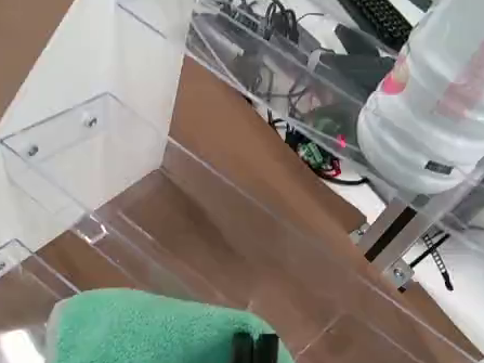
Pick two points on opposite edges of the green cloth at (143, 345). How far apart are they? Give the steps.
Actual size ≈ 8.0 cm
Endpoints: (44, 355), (270, 333)
Size in pixels = √((270 − 44)² + (355 − 333)²) = 227 px
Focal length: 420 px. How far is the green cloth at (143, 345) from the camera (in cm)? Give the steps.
Depth = focal length × actual size ÷ size in pixels = 420 × 8.0 ÷ 227 = 14.8 cm
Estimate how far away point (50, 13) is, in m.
0.511
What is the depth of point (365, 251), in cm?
41.6
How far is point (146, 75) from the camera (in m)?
0.303
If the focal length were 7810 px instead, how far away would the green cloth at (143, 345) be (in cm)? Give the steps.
Depth = focal length × actual size ÷ size in pixels = 7810 × 8.0 ÷ 227 = 275.2 cm
